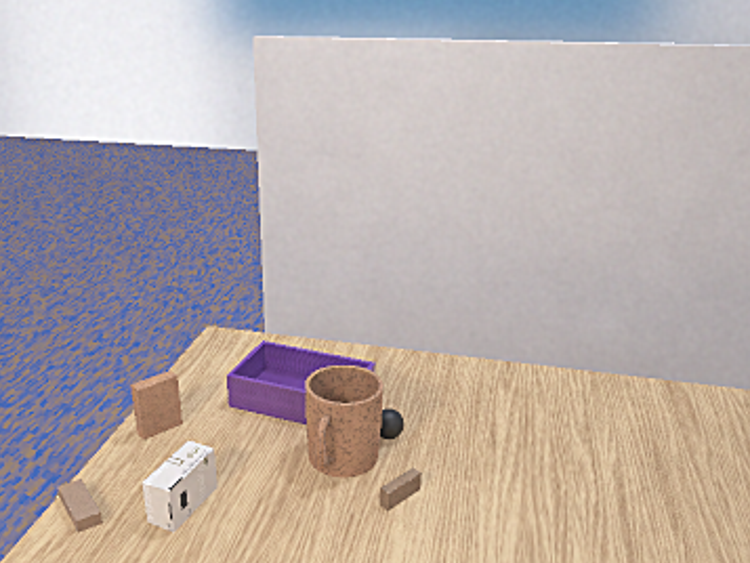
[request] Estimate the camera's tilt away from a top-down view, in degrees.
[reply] Around 67°
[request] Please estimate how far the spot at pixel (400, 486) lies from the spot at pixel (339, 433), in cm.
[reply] Around 9.1 centimeters
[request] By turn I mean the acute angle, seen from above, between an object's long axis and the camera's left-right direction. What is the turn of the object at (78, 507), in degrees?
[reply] Around 53°
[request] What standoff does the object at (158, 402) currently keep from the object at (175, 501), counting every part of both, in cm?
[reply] Around 11.0 centimeters
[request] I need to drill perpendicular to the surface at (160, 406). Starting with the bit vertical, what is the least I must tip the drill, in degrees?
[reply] Around 90°
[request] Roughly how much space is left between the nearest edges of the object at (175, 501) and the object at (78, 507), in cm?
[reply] Around 5.0 centimeters
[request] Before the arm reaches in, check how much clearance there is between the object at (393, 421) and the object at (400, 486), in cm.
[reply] Around 8.0 centimeters
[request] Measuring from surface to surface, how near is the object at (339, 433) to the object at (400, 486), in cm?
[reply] Around 5.0 centimeters
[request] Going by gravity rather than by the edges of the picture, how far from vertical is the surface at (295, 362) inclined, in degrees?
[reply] Around 1°
